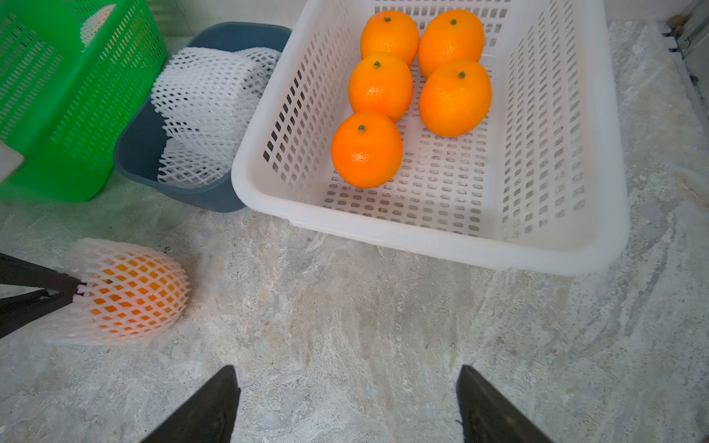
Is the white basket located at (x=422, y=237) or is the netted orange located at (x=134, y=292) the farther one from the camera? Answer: That's the netted orange.
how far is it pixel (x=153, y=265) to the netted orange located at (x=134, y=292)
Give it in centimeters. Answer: It's about 2.7 cm.
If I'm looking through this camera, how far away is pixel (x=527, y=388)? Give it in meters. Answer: That's 0.211 m.
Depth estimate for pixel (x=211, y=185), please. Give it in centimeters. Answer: About 24.9 cm from the camera.
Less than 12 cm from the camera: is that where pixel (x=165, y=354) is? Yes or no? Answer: no
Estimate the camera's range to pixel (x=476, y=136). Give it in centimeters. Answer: It's roughly 29.8 cm from the lens.
